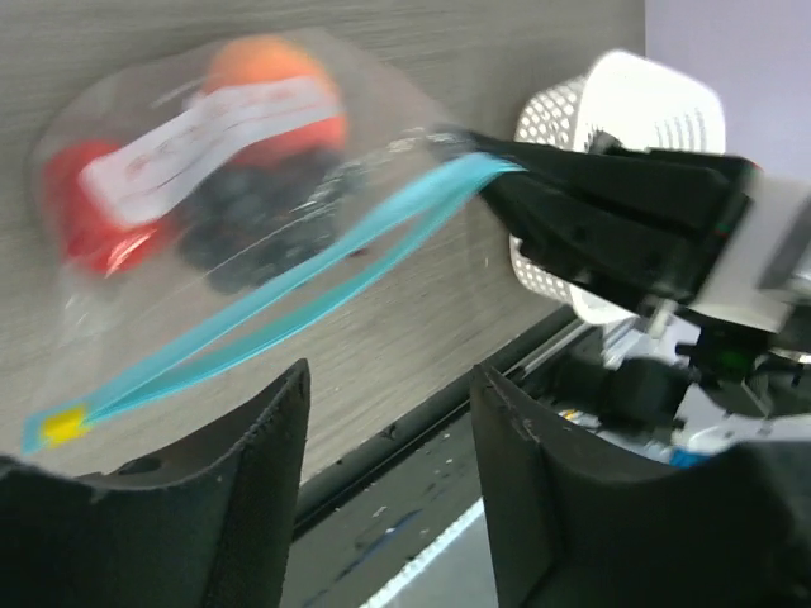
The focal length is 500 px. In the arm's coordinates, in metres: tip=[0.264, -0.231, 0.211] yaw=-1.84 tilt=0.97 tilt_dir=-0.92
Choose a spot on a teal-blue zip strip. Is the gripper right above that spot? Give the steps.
Teal-blue zip strip: at (463, 176)
Spot straight below the gripper: (280, 331)
Error right in the picture ≈ 0.066 m
Error up in the picture ≈ 0.063 m
Picture right, in the arm's axes = (cos(yaw), sin(yaw)) = (cos(-1.84), sin(-1.84)) = (-0.266, -0.964)
Picture up, in the arm's axes = (-sin(yaw), cos(yaw)) = (0.964, -0.266)
Move = error right × picture right + error up × picture up = 0.066 × (-0.266, -0.964) + 0.063 × (0.964, -0.266) = (0.043, -0.080) m
New position = tip + move = (0.264, -0.231) + (0.043, -0.080) = (0.307, -0.311) m
Length of the move = √(0.043² + (-0.080)²) = 0.091 m
Lined up (within 0.02 m)? 0.091 ≥ 0.02, so no
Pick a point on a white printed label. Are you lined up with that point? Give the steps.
White printed label: at (145, 177)
Spot straight below the gripper: (280, 331)
Error right in the picture ≈ -0.030 m
Error up in the picture ≈ 0.063 m
Picture right, in the arm's axes = (cos(yaw), sin(yaw)) = (cos(-1.84), sin(-1.84)) = (-0.266, -0.964)
Picture up, in the arm's axes = (-sin(yaw), cos(yaw)) = (0.964, -0.266)
Move = error right × picture right + error up × picture up = -0.030 × (-0.266, -0.964) + 0.063 × (0.964, -0.266) = (0.069, 0.012) m
New position = tip + move = (0.264, -0.231) + (0.069, 0.012) = (0.333, -0.219) m
Length of the move = √(0.069² + 0.012²) = 0.070 m
Lined up (within 0.02 m)? 0.070 ≥ 0.02, so no
